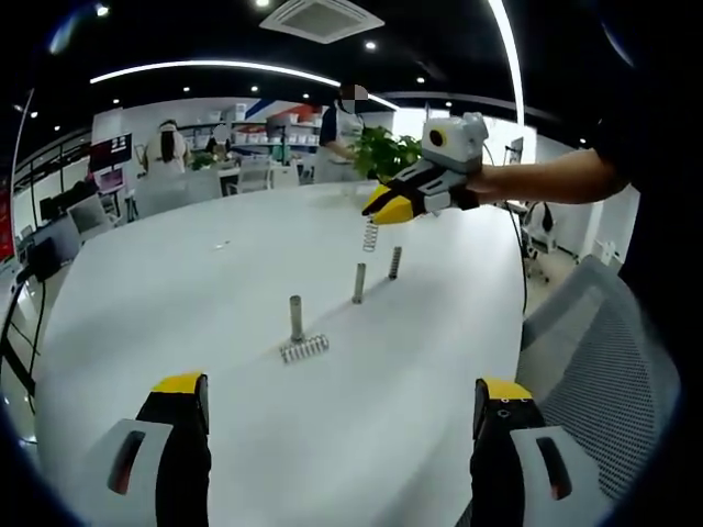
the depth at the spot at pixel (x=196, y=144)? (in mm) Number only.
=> 3287
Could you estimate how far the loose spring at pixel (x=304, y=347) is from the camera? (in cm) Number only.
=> 24.0
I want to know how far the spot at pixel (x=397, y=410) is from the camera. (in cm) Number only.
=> 18.2
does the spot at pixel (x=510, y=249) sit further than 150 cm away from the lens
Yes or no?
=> No.
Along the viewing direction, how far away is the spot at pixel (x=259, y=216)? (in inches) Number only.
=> 26.4
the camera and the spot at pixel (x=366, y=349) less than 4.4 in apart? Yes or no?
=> No.
